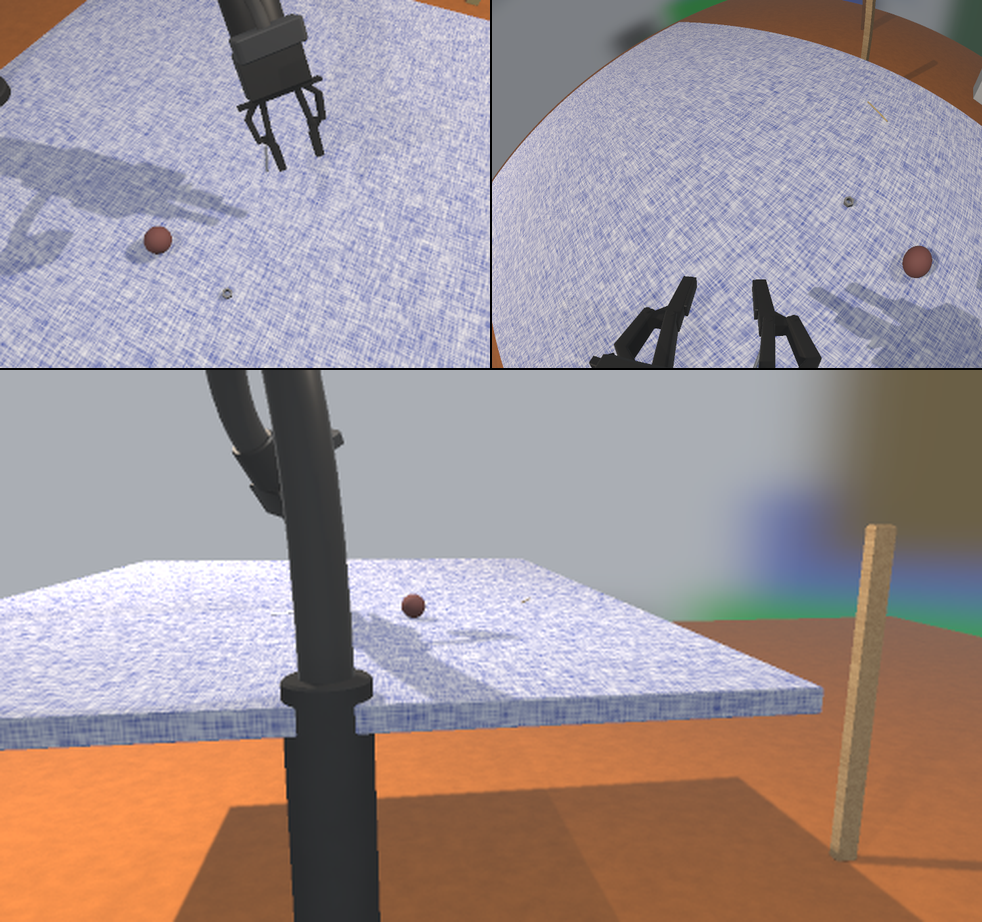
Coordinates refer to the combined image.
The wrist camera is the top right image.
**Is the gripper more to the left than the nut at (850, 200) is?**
Yes.

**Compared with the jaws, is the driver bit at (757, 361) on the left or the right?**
Right.

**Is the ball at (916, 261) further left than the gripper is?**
No.

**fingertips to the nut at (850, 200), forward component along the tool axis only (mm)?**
~127 millimeters.

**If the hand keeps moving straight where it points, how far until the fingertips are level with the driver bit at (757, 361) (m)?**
~0.017 meters.

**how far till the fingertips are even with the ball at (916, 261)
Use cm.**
~2.6 centimeters.

